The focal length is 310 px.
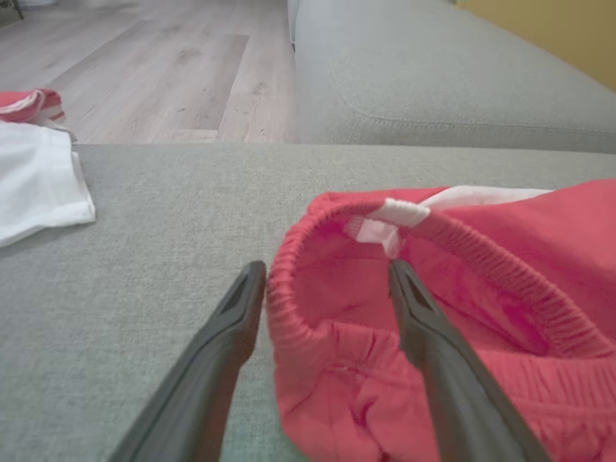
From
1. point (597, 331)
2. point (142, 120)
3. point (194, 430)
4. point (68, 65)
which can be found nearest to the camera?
point (194, 430)

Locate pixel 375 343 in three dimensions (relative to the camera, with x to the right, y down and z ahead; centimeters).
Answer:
(2.4, 3.9, 10.6)

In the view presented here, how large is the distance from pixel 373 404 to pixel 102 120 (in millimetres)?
1281

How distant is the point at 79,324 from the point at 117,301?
0.017 m

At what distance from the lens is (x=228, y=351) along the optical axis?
74 mm

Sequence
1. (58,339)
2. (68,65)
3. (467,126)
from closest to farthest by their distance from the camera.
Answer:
(58,339) < (467,126) < (68,65)

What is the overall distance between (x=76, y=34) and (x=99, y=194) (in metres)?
2.250

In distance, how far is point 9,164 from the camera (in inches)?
7.40

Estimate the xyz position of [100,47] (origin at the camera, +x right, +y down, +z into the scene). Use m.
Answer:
(-1.050, -0.933, 1.640)

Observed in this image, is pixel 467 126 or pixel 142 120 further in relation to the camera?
pixel 142 120

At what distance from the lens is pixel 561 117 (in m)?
0.430

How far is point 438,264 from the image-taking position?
13.7cm

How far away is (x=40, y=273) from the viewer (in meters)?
0.155

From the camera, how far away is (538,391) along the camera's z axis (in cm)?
8.7

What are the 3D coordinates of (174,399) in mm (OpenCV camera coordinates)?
(-26, 33, 60)

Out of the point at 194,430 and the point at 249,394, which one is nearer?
the point at 194,430

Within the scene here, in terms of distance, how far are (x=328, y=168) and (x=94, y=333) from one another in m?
0.172

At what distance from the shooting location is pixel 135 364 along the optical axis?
12.2 centimetres

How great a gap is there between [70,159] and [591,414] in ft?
0.902

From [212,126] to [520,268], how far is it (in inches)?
43.56

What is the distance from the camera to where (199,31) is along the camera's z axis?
6.346ft

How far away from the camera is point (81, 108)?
45.04 inches

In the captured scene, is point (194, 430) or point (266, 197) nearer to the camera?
point (194, 430)
